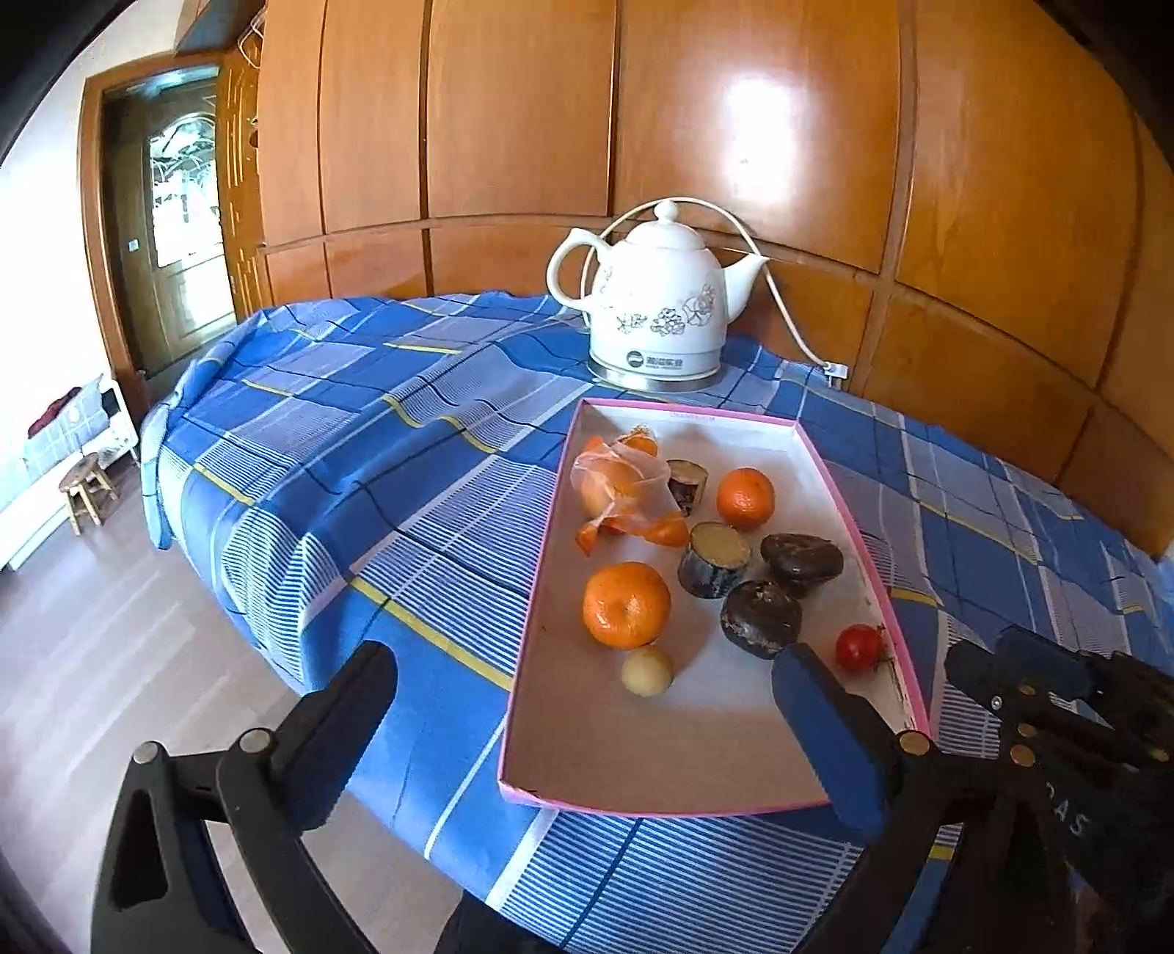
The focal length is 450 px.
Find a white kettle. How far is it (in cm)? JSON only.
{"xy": [656, 301], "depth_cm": 39.1}
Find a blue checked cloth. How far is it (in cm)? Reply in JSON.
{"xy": [352, 439], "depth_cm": 34.1}
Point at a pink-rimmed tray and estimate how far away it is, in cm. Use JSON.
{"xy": [807, 499], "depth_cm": 30.8}
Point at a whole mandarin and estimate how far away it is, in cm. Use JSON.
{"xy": [626, 605], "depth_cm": 19.6}
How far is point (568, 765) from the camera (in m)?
0.168
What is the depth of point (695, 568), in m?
0.233
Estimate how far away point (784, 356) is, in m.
0.549
